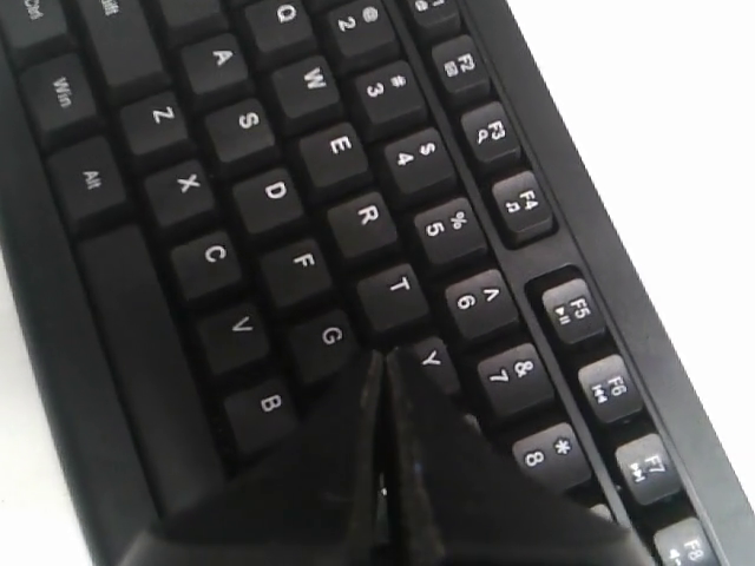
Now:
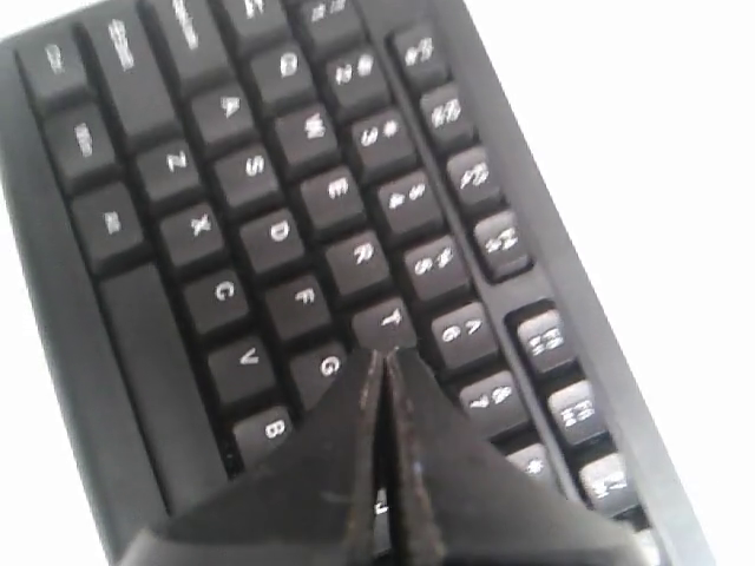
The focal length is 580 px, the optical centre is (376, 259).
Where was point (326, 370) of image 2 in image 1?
[328, 340]
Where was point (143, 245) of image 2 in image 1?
[125, 204]
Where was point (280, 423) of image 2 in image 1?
[276, 398]
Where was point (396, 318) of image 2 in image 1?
[406, 285]
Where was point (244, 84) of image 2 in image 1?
[238, 33]
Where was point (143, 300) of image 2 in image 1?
[124, 264]
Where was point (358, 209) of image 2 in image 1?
[362, 167]
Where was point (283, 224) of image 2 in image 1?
[280, 183]
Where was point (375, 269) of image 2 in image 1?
[382, 232]
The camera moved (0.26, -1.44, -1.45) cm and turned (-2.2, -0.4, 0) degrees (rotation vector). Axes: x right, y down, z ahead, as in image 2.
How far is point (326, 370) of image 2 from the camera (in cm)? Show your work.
Match in image 1: (328, 340)
Lens distortion: small
Corrected for the turn = (328, 340) rotated by (2.2, 0.4, 0) degrees = (332, 317)
Shift in y = 317 - 370 = -53 px
Pixels from centre = 317 - 259 = 58 px
Depth = (focal length × move down - pixels from centre × move ahead) / shift = (580 × (-1.44) - 58 × (-1.45)) / (-53) = (-835.2 - (-84.1)) / (-53) = -751.1 / (-53) = 14.2 cm
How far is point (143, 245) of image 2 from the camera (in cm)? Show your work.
Match in image 1: (125, 204)
Lens distortion: small
Corrected for the turn = (125, 204) rotated by (2.2, 0.4, 0) degrees = (129, 182)
Shift in y = 182 - 245 = -63 px
Pixels from centre = 182 - 259 = -77 px
Depth = (focal length × move down - pixels from centre × move ahead) / shift = (580 × (-1.44) - (-77) × (-1.45)) / (-63) = (-835.2 - 111.65) / (-63) = -946.85 / (-63) = 15.0 cm
